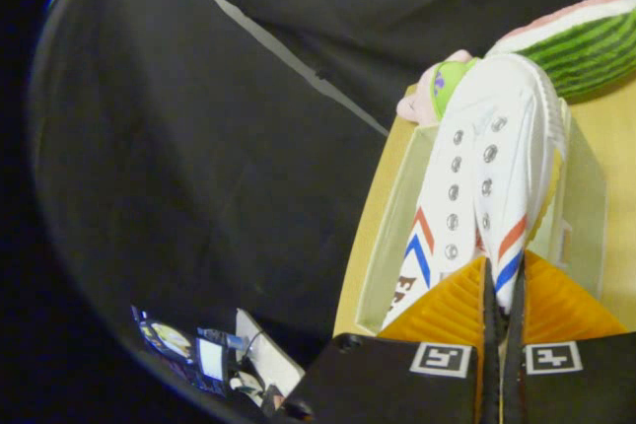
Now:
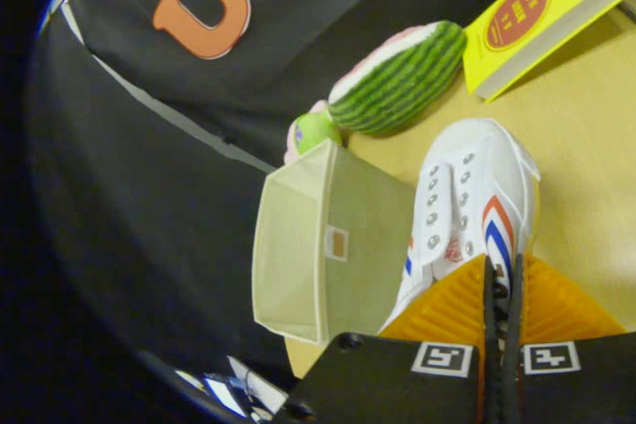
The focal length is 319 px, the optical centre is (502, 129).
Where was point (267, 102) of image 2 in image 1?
[387, 40]
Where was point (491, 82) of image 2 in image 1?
out of view
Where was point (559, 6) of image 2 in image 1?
out of view
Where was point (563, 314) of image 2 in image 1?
on the gripper
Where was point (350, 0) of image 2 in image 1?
out of view
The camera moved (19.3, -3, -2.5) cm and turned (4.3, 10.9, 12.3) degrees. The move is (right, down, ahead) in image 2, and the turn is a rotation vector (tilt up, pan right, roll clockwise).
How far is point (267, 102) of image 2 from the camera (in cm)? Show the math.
Match in image 1: (387, 40)
Lens distortion: too large to triangulate
Estimated depth: about 75.0 cm
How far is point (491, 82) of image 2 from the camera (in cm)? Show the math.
Match in image 1: out of view, so can't triangulate
Estimated depth: about 44.1 cm
